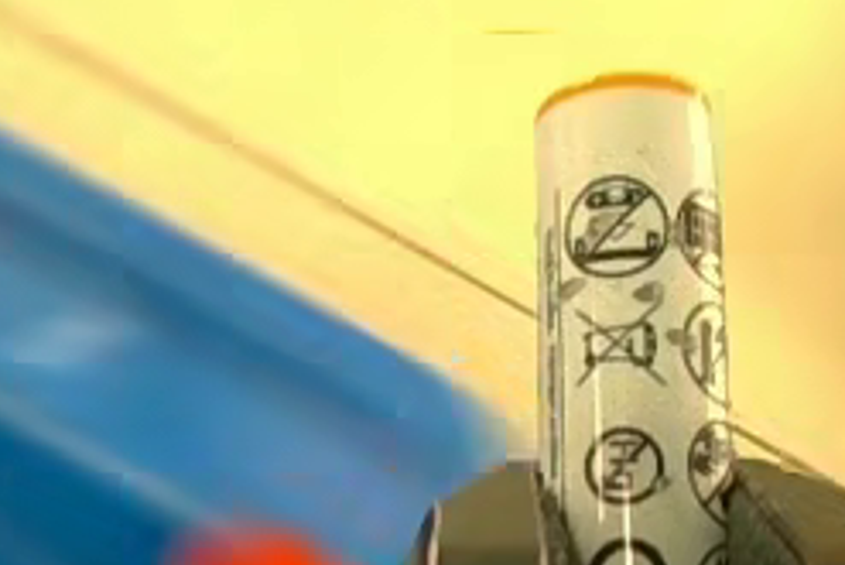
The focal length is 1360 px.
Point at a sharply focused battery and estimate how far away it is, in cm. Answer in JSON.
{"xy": [627, 392], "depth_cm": 9.9}
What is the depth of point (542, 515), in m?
0.089
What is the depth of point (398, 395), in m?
0.200
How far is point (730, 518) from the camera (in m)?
0.094
